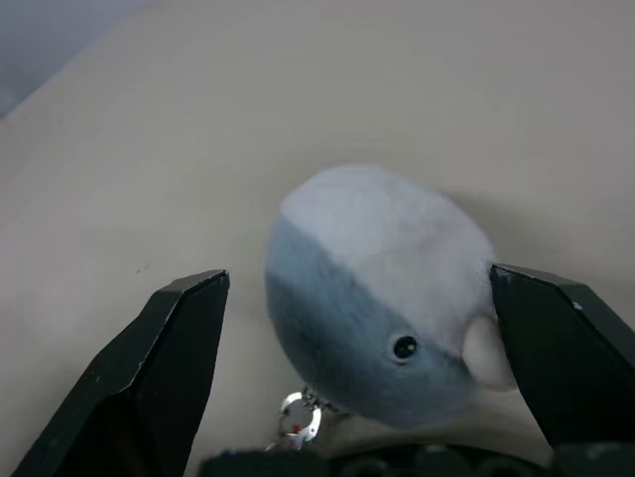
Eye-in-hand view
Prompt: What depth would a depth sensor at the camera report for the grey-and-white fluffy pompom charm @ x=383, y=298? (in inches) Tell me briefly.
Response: Maybe 3.5 inches.

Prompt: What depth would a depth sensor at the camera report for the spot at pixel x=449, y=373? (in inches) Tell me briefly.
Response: Maybe 3.5 inches.

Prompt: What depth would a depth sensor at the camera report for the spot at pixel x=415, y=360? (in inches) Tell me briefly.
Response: Maybe 3.5 inches.

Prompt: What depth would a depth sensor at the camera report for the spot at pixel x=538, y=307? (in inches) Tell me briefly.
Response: Maybe 3.1 inches.

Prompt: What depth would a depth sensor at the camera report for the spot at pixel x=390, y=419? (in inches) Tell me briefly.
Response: Maybe 3.7 inches.

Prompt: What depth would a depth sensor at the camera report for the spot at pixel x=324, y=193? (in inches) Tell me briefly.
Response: Maybe 4.2 inches.

